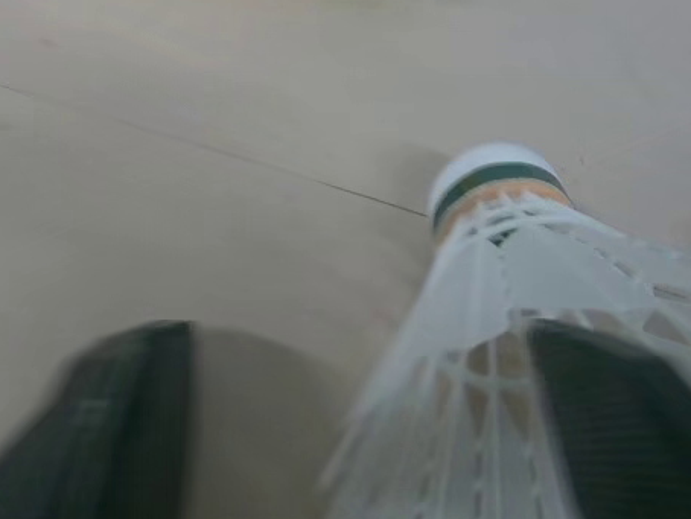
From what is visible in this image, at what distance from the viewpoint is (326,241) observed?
0.417 ft

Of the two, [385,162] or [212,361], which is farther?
[385,162]

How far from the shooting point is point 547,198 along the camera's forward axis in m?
0.115

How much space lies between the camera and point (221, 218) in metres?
0.127

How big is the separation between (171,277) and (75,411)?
0.175ft

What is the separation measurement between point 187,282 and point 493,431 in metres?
0.062

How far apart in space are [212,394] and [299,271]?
33 millimetres

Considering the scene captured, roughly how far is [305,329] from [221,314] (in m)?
0.016

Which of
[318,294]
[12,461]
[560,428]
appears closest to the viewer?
[12,461]

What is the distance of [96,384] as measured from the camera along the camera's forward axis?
6.6cm

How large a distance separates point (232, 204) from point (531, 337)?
69 mm

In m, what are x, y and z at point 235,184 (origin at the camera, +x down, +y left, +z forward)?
(-0.017, 0.025, 0.135)

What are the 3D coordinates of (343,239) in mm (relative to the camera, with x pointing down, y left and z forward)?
(-4, 1, 128)

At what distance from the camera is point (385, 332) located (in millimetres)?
113

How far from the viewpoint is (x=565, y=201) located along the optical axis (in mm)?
118

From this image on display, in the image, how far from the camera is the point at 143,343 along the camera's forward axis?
0.253 feet

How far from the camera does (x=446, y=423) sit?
0.098m

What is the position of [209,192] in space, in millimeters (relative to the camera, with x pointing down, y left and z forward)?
(-15, 30, 132)

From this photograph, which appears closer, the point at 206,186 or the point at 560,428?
the point at 560,428

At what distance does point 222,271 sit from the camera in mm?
117

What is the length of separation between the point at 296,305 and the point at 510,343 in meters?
0.040

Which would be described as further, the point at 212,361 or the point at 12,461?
the point at 212,361

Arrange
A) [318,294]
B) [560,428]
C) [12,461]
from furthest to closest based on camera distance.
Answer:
[318,294] → [560,428] → [12,461]
